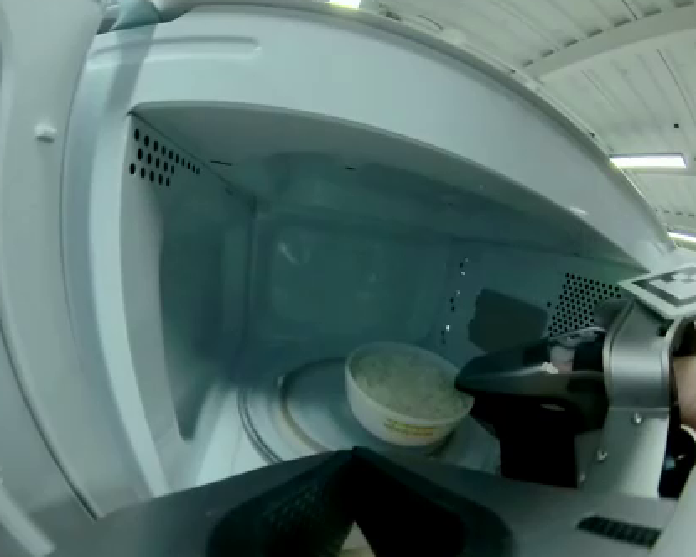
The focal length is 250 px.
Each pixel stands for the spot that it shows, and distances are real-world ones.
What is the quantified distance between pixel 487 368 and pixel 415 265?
24.0cm

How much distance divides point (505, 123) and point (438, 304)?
35.3 centimetres

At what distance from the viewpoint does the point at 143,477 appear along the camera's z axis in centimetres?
6.3

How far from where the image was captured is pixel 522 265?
0.824 feet

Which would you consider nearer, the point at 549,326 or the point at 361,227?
the point at 549,326

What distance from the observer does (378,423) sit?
14.6cm

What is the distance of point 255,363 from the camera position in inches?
10.39

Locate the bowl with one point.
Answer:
(403, 393)

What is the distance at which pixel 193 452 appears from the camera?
0.112m

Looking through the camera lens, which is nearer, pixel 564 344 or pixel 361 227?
pixel 564 344

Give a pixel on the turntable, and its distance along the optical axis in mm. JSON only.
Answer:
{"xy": [289, 411], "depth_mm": 197}

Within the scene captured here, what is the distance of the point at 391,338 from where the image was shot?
15.39 inches

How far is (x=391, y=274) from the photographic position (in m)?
0.376

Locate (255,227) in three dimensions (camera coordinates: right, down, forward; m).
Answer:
(-0.116, -0.067, 0.315)

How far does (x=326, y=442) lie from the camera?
168 millimetres

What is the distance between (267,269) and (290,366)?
134 mm

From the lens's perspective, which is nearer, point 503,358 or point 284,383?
point 503,358

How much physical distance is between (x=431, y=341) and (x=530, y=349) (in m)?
0.271

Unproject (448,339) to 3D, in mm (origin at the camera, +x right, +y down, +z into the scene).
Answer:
(154, 90, 362)
